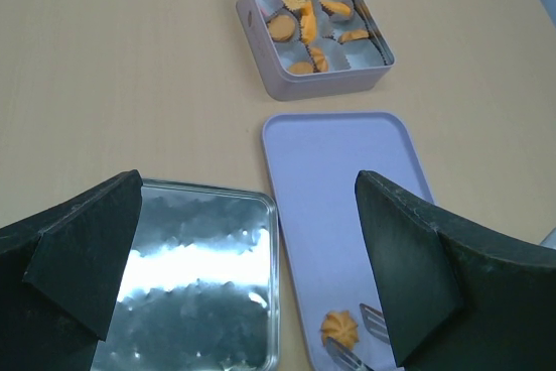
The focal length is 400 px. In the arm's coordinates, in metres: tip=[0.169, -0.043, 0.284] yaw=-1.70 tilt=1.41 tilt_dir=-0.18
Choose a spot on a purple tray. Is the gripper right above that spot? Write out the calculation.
Purple tray: at (317, 153)
Going straight down, the gripper lands at: (175, 285)
Offset right in the image ≈ 0.164 m
Offset up in the image ≈ 0.165 m
Image right, in the arm's axes = (cos(yaw), sin(yaw)) = (cos(-1.70), sin(-1.70)) = (-0.129, -0.992)
Image up, in the arm's axes = (-sin(yaw), cos(yaw)) = (0.992, -0.129)
Move = offset right · image right + offset up · image up = 0.164 · (-0.129, -0.992) + 0.165 · (0.992, -0.129) = (0.143, -0.184) m
Target = tip + move = (0.169, -0.043) + (0.143, -0.184) = (0.312, -0.227) m
Length of the move = √(0.143² + (-0.184)²) = 0.233 m
Lined up (within 0.02 m)? 0.233 ≥ 0.02, so no
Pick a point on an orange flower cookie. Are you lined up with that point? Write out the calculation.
Orange flower cookie: at (337, 326)
Going straight down, the gripper lands at: (175, 285)
Offset right in the image ≈ 0.171 m
Offset up in the image ≈ -0.034 m
Image right, in the arm's axes = (cos(yaw), sin(yaw)) = (cos(-1.70), sin(-1.70)) = (-0.129, -0.992)
Image up, in the arm's axes = (-sin(yaw), cos(yaw)) = (0.992, -0.129)
Move = offset right · image right + offset up · image up = 0.171 · (-0.129, -0.992) + (-0.034) · (0.992, -0.129) = (-0.056, -0.165) m
Target = tip + move = (0.169, -0.043) + (-0.056, -0.165) = (0.113, -0.208) m
Length of the move = √((-0.056)² + (-0.165)²) = 0.174 m
Lined up (within 0.02 m)? 0.174 ≥ 0.02, so no
